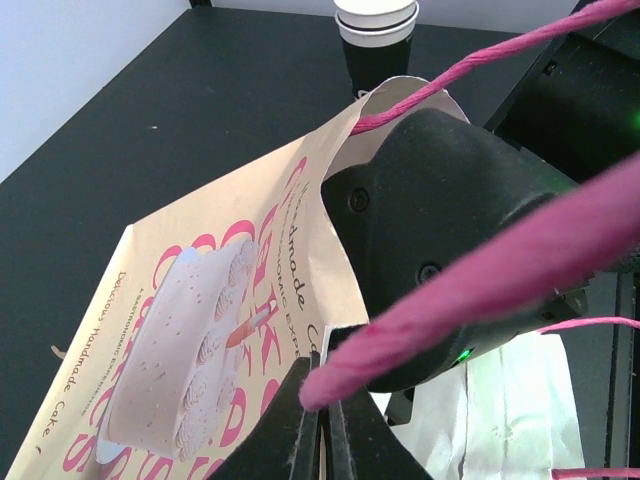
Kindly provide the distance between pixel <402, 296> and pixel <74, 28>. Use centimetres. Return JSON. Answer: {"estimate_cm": 70.7}
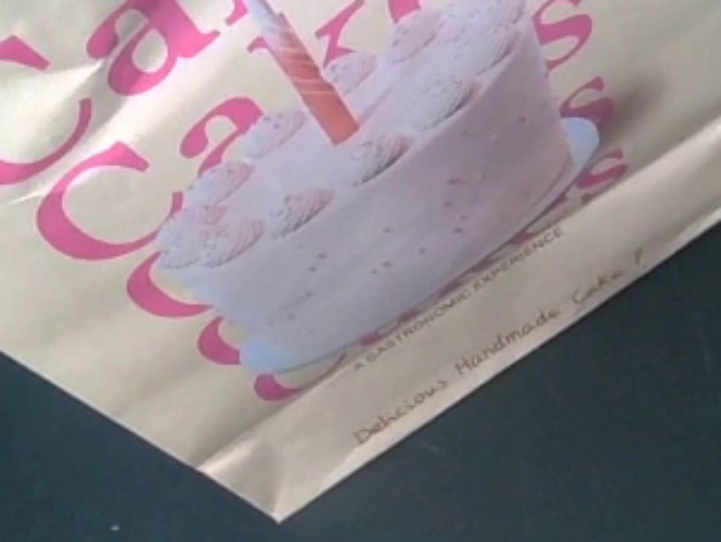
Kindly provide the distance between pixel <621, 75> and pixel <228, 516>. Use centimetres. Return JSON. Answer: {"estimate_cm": 21.7}
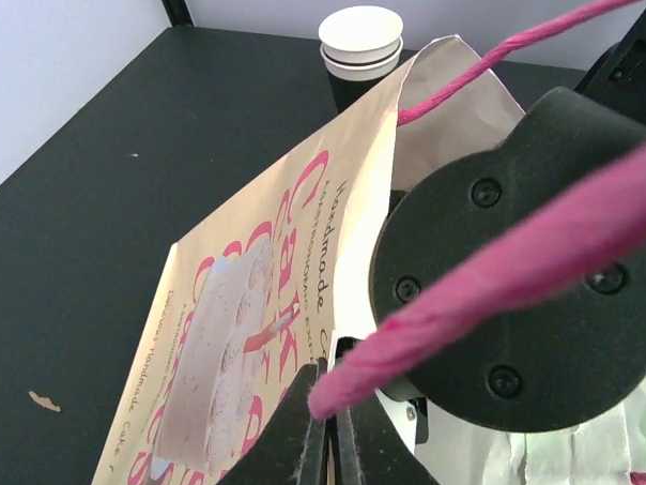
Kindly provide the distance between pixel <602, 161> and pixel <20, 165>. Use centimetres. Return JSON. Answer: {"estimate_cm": 70.2}
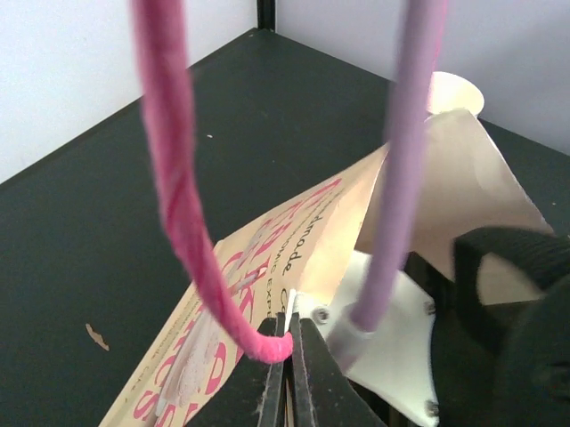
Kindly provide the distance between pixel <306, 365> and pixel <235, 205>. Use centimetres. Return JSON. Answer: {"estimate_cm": 40.7}
